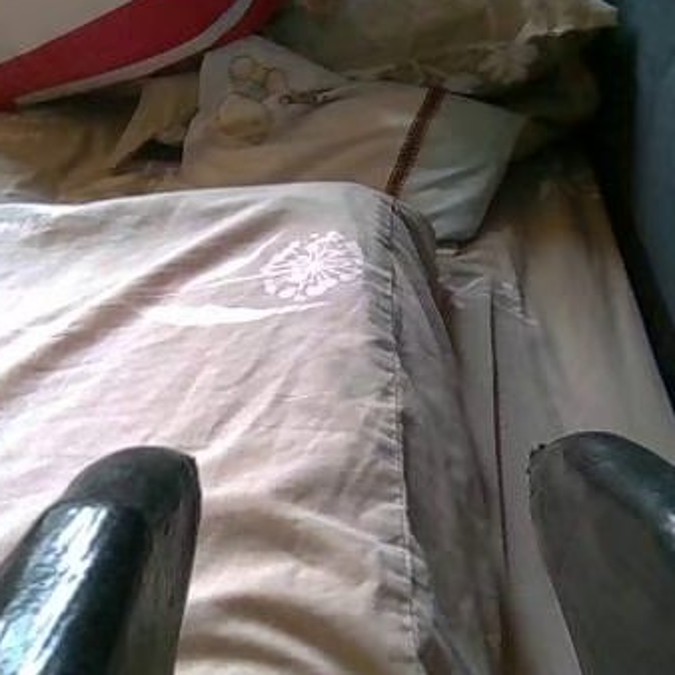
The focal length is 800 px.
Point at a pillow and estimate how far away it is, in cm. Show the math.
Location: (464, 34)
Endpoints: (268, 34), (582, 34)
Size in the image = 582 − 268 = 314 px
True size ≈ 26.1 cm
Distance = focal length × true size / size in the image = 800 × 26.1 / 314 = 66.5 cm
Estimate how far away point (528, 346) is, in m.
0.602
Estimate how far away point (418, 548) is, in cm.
32.6
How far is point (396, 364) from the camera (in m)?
0.401
